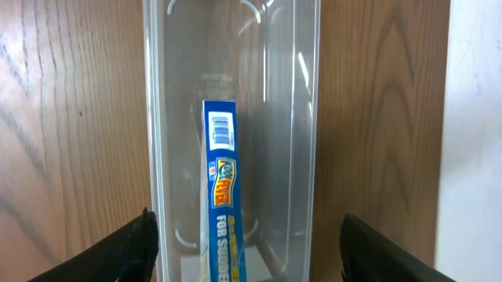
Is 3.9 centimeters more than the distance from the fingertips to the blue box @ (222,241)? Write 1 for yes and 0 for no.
0
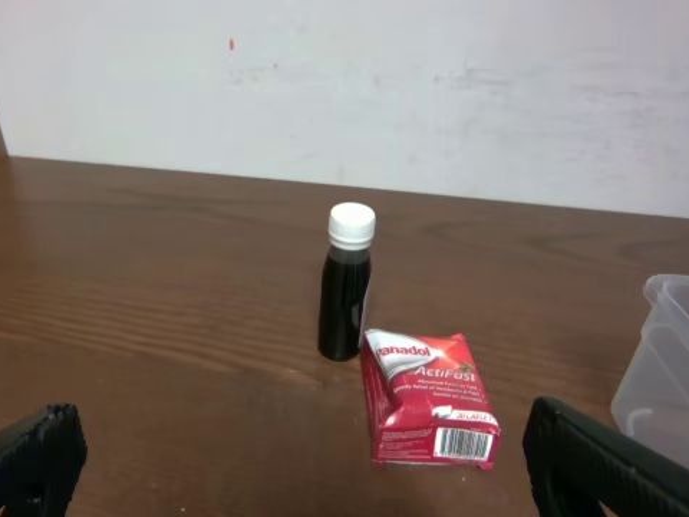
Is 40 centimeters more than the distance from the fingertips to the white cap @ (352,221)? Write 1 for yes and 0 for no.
1
